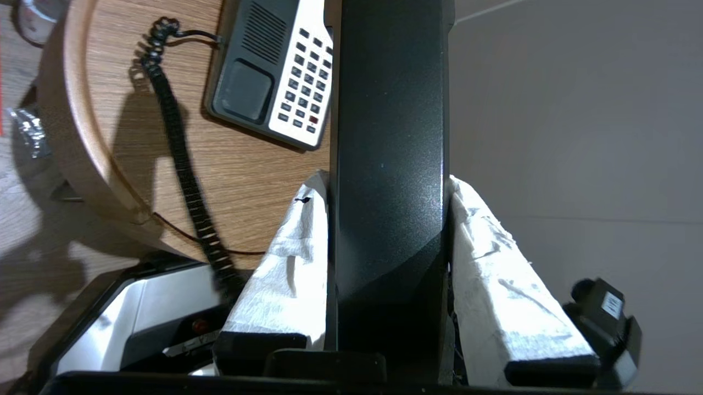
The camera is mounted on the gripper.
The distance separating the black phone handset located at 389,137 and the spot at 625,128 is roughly 77.0 cm.
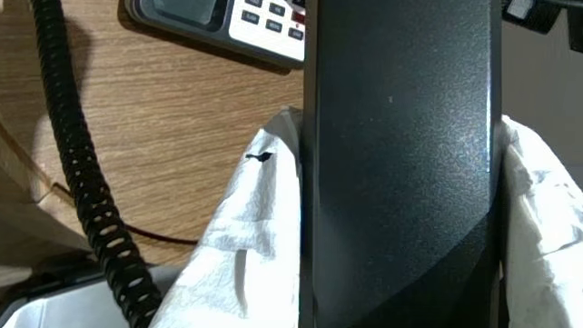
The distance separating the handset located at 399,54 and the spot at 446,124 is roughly 1.4 cm.
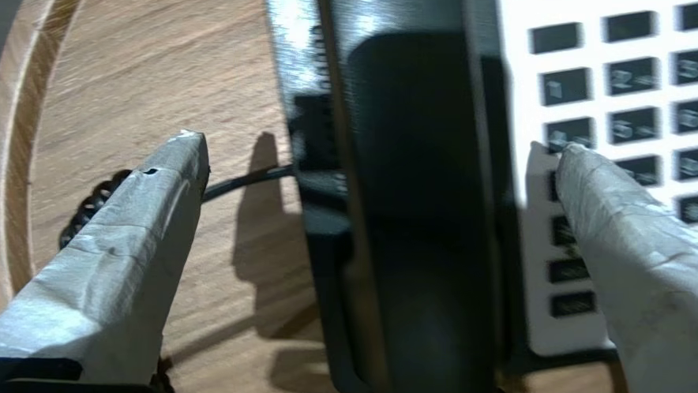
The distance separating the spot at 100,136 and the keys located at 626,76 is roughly 19.7 cm.
